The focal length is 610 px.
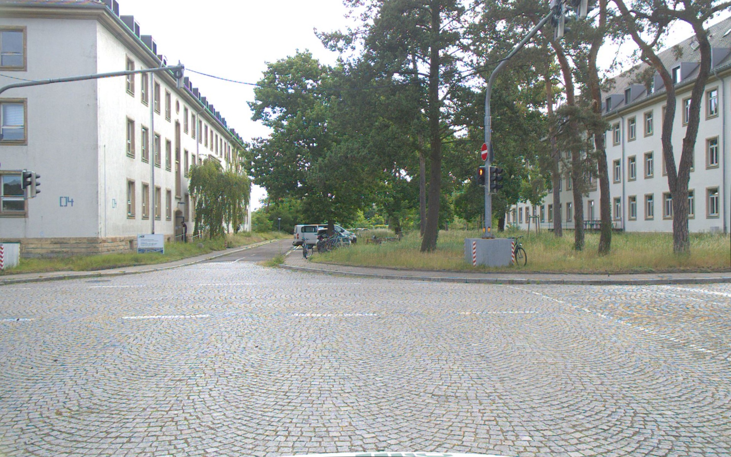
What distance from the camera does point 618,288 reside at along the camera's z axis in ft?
50.2

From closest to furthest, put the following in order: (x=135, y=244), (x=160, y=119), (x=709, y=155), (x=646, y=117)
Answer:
(x=135, y=244) < (x=160, y=119) < (x=709, y=155) < (x=646, y=117)

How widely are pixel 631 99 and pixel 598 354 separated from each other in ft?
188

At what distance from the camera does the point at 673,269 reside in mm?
19650

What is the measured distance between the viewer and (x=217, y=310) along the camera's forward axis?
38.5 feet

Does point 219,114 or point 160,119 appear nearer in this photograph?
point 160,119

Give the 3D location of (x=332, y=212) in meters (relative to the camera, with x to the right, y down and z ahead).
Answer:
(-2.63, -0.79, 41.75)

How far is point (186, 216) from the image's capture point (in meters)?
51.6

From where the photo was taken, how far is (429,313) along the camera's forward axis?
11.2 meters

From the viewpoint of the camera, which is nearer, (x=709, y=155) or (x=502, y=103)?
(x=502, y=103)

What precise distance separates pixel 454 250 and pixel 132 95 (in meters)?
21.6

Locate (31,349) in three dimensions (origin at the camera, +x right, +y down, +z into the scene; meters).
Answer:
(-4.51, 1.57, 8.14)

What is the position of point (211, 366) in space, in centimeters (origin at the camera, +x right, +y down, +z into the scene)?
(-183, 154, 701)

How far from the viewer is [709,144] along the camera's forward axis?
4603 centimetres

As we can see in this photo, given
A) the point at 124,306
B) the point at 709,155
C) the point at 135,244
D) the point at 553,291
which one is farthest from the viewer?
the point at 709,155

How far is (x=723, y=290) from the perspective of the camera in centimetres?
1498

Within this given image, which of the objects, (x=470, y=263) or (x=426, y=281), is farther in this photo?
(x=470, y=263)

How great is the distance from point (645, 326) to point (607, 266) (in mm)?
11245

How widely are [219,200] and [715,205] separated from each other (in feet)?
126

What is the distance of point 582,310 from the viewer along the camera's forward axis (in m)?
11.4

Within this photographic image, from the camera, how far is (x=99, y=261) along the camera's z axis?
28502 millimetres

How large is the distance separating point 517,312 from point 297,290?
6.27 metres

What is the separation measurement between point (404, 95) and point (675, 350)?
2091 cm
